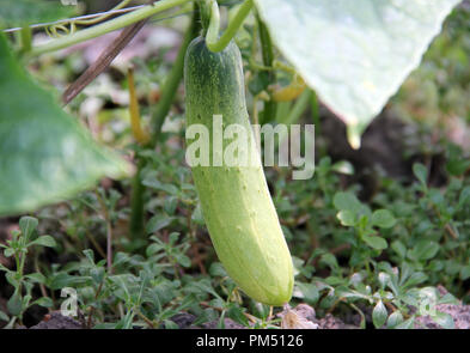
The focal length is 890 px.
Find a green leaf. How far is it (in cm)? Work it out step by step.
Position in the image: (348, 202)
Edge pixels: (334, 196), (367, 211)
Span in pixels = sqrt((367 - 334)^2 + (211 - 196)^2) = 36 px
Actual span: about 2.6 cm
Distance = focal length * actual span / span in pixels = 890 * 2.6 / 36 = 64.3 cm
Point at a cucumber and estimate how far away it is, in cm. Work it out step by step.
Position in the image: (237, 183)
Edge pixels: (199, 37), (266, 303)
Span in pixels = sqrt((266 - 199)^2 + (303 - 37)^2) = 274 px
Actual span: about 16.5 cm
Distance = focal length * actual span / span in pixels = 890 * 16.5 / 274 = 53.6 cm
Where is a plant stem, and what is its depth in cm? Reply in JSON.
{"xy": [118, 22], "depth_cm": 49.2}
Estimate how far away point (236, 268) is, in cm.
53.9
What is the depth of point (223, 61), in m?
0.540
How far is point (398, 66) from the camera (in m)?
0.423
